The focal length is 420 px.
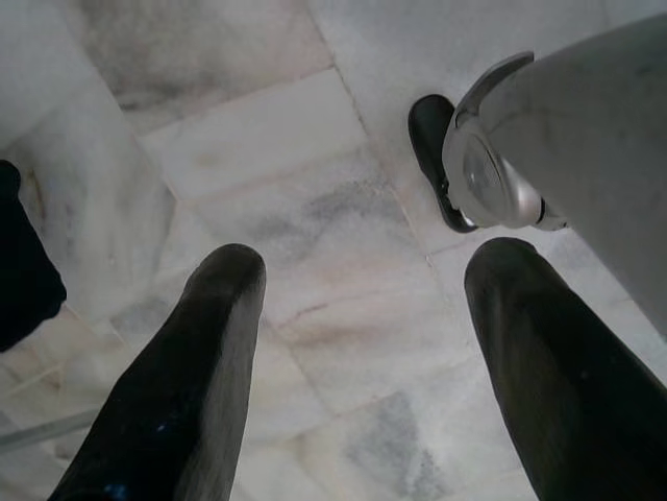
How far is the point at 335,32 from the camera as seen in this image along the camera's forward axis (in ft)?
1.813

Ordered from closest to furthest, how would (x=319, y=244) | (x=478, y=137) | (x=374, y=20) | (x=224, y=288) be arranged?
(x=224, y=288) → (x=478, y=137) → (x=374, y=20) → (x=319, y=244)

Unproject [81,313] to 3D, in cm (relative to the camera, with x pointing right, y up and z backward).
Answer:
(-42.6, -9.9, -69.3)

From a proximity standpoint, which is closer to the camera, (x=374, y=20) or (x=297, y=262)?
(x=374, y=20)

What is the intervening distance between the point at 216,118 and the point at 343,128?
17.6 cm

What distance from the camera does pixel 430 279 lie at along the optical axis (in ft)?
2.118

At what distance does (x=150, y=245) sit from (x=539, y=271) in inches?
25.11

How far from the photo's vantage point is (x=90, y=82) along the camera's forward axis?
0.563 m

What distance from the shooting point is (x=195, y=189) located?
1.968 ft

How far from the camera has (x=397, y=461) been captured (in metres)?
0.773

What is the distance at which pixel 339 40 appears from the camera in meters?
0.555

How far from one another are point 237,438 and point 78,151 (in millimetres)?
648

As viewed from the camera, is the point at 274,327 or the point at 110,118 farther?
the point at 274,327

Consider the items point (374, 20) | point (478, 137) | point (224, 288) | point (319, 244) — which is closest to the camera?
point (224, 288)

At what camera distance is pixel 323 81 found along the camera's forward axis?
53.9 centimetres

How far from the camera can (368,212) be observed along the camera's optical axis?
2.023 ft

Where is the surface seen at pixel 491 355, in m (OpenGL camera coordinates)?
(0.035, -0.023, -0.093)

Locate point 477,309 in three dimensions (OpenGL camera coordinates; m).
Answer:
(0.034, -0.013, -0.098)

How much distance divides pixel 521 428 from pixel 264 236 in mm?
573

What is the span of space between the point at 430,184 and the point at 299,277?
0.800ft

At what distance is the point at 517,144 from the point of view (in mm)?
185

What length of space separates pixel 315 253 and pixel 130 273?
0.297 metres
